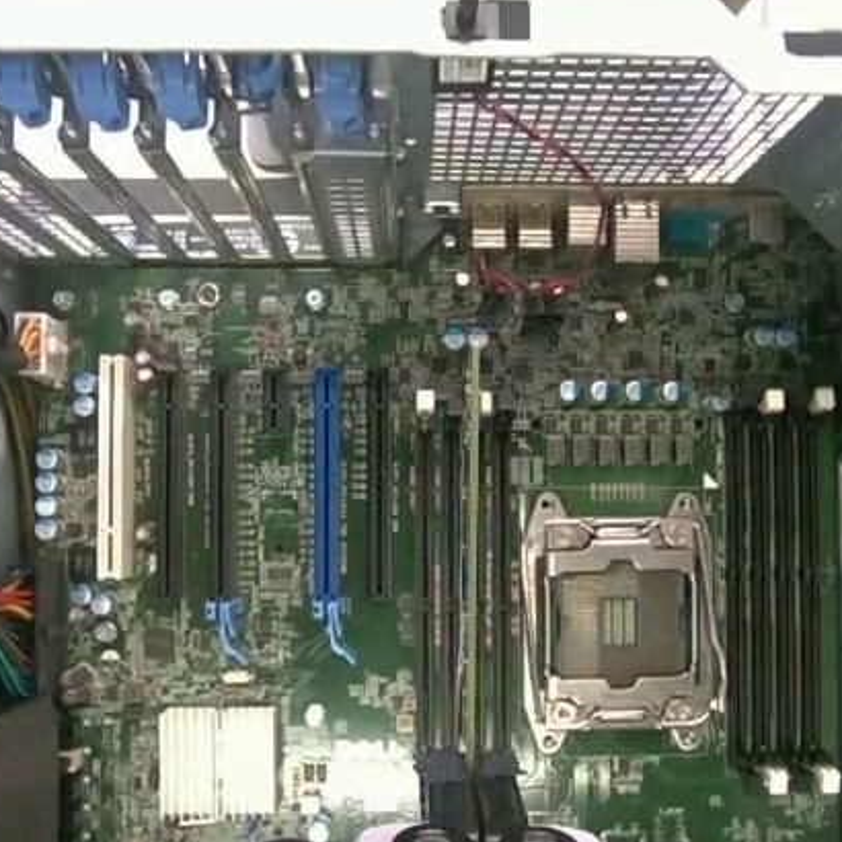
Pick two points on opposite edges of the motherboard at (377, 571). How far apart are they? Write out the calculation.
Actual size ≈ 30.4 cm
Opposite edges: (73, 581), (835, 556)
Size in pixels = sqrt((835 - 73)^2 + (581 - 556)^2) = 762 px
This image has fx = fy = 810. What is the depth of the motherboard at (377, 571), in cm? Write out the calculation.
Distance from the camera = focal length * actual size / size in pixels = 810 * 30.4 / 762 = 32.3 cm
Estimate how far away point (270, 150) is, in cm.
22.1
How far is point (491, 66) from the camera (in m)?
0.187
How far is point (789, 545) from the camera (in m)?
0.324
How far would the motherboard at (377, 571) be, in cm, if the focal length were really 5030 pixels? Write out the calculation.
Distance from the camera = focal length * actual size / size in pixels = 5030 * 30.4 / 762 = 200.7 cm
